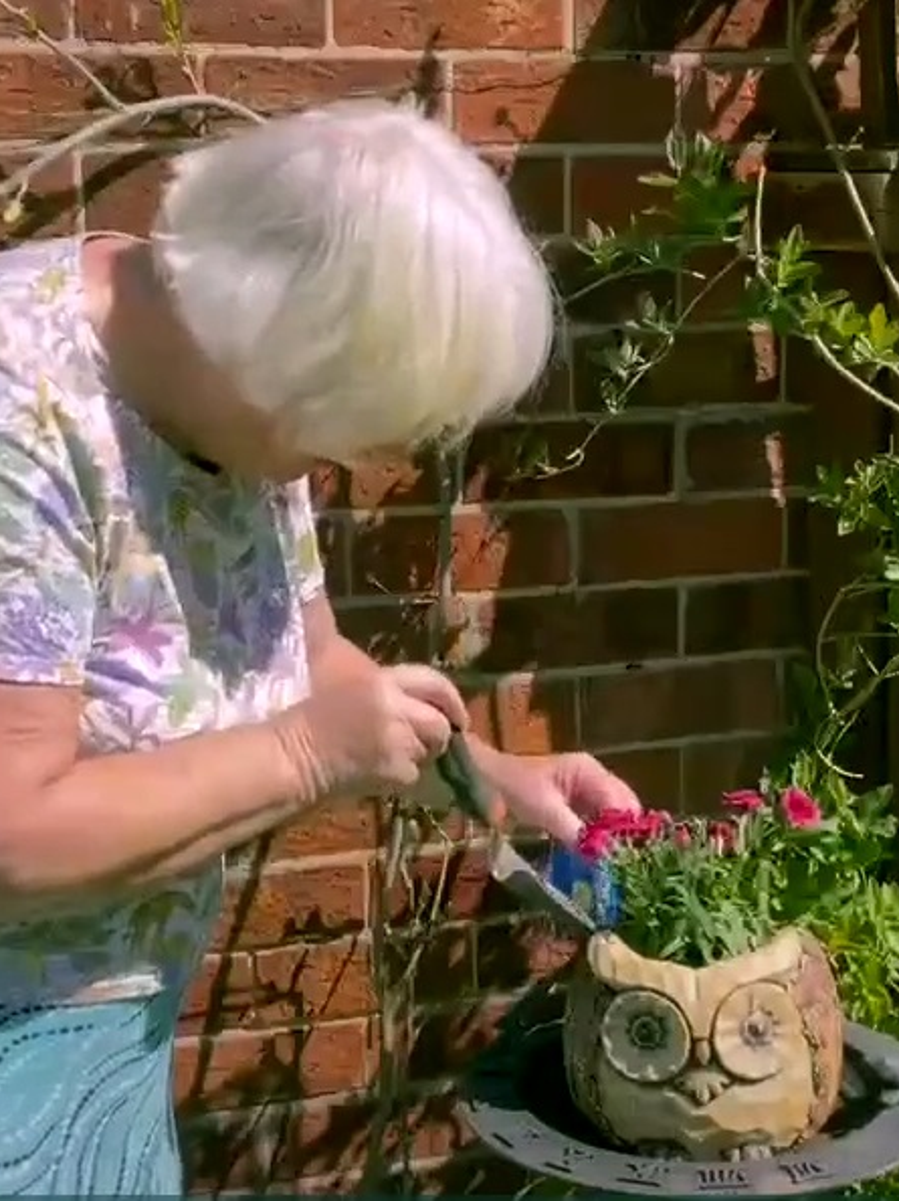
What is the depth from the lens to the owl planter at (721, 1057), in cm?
181.5
